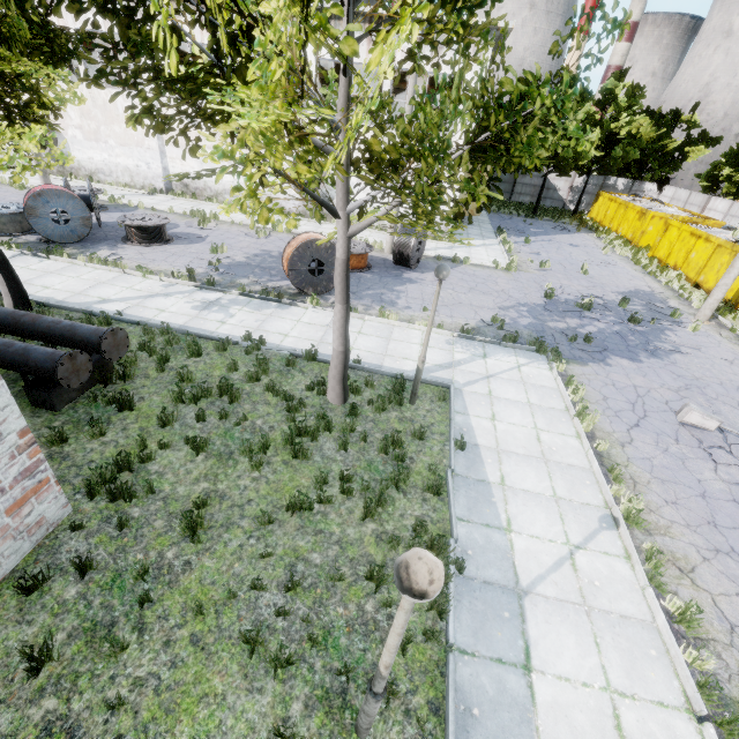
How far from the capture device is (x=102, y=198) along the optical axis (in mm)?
21562

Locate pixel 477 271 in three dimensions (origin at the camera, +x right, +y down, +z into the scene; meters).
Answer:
(5.40, -4.88, 18.47)

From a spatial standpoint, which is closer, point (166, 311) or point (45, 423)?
point (45, 423)

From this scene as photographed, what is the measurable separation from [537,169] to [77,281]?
35868 mm

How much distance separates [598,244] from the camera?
2745 centimetres

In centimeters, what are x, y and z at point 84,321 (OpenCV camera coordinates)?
(-776, -131, 1008)

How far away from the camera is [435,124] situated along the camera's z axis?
541 centimetres

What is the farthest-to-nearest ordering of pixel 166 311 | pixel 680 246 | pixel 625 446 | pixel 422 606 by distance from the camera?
pixel 680 246 > pixel 166 311 > pixel 625 446 > pixel 422 606

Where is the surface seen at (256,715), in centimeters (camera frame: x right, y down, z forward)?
(-125, 384, 411)

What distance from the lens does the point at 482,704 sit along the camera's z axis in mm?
4410

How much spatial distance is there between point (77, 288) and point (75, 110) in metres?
19.3

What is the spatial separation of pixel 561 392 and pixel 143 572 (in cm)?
1007

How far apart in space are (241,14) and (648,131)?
4593 centimetres

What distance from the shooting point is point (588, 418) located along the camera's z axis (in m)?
9.09

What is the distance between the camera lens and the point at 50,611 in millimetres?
4684

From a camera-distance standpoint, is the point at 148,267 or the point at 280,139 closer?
the point at 280,139

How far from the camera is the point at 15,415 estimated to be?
4656 mm

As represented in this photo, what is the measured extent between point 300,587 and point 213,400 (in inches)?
183

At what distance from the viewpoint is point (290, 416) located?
7926 millimetres

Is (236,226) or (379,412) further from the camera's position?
(236,226)

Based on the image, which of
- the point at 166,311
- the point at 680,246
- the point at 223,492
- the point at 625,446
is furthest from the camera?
the point at 680,246

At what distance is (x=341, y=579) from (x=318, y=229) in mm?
20110

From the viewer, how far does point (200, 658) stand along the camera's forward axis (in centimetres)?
446
